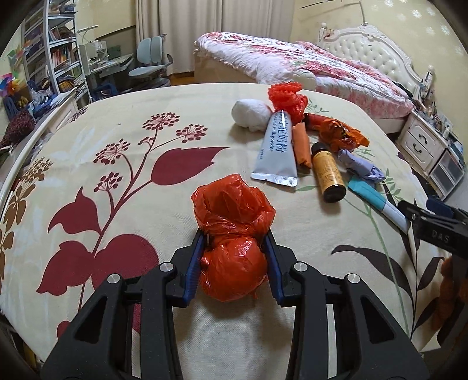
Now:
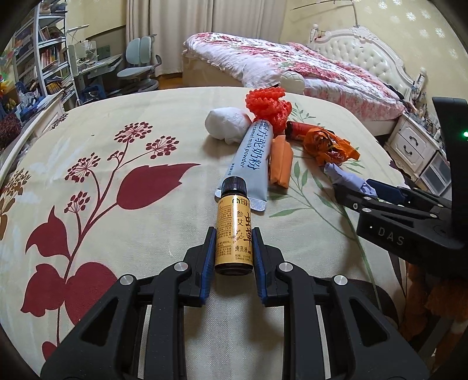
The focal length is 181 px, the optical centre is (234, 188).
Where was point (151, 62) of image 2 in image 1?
[163, 62]
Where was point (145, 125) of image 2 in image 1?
[172, 115]
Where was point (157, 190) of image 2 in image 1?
[191, 169]
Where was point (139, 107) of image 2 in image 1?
[162, 100]
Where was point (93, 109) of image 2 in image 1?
[115, 102]
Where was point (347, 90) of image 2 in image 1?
[357, 87]
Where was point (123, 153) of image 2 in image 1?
[153, 139]
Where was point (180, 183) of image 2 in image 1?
[212, 162]
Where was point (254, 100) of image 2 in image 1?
[276, 93]
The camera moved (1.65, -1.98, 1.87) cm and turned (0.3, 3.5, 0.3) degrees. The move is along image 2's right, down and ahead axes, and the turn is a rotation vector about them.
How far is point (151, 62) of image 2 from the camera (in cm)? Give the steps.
In image 1: (163, 62)
Lens distortion: too large to triangulate
Depth by eye ≈ 175.0 cm
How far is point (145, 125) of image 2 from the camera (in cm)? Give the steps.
In image 1: (172, 115)
Lens distortion: too large to triangulate
Depth by eye ≈ 22.4 cm
